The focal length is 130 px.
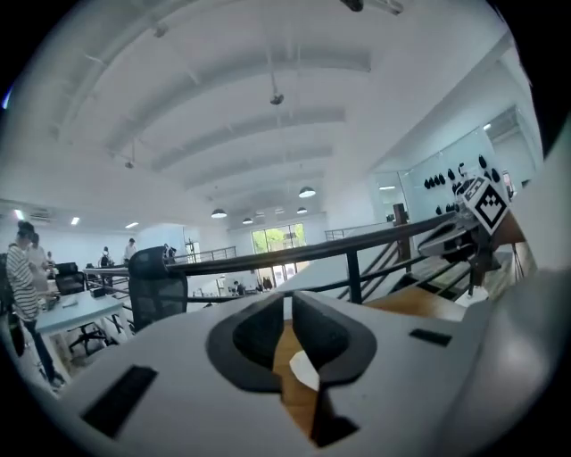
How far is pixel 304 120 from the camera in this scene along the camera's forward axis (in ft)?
8.618

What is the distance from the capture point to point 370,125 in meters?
1.975

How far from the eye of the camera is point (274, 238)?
548.7cm

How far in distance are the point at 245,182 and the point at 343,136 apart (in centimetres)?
365.2

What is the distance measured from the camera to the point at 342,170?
12.971 ft

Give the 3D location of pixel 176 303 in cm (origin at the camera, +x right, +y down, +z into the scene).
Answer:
(-51.2, 36.8, 47.5)

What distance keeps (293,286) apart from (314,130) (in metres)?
3.663

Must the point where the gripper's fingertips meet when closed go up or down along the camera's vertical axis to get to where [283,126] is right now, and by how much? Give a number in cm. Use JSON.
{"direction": "up", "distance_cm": 236.8}

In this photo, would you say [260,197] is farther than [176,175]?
Yes

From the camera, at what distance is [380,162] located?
88.97 inches

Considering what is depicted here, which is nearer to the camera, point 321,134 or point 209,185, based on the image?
point 321,134

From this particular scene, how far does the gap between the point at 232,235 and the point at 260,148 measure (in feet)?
12.377

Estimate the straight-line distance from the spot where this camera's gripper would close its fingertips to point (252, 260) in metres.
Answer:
0.584

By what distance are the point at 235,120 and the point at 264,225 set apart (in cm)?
393.9

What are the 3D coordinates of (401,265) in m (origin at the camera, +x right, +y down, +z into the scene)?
(0.693, 0.235, 0.632)

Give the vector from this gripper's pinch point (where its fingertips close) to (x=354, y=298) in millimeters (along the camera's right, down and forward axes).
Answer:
(367, 336, 509)

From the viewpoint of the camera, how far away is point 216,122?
2.264 meters

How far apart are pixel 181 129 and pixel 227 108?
1125mm

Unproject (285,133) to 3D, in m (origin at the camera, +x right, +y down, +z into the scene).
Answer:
(0.031, -2.351, 2.991)

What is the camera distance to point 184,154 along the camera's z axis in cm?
275.4

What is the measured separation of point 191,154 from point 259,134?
1808mm

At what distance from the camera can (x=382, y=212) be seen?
2901mm

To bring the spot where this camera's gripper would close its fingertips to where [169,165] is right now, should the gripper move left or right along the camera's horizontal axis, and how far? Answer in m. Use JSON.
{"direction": "left", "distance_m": 3.178}

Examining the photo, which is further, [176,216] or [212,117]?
[176,216]

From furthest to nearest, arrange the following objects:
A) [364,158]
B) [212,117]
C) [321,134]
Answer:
[321,134], [364,158], [212,117]

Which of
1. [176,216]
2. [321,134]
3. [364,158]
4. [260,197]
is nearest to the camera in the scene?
[364,158]

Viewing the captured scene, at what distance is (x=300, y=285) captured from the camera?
2061 mm
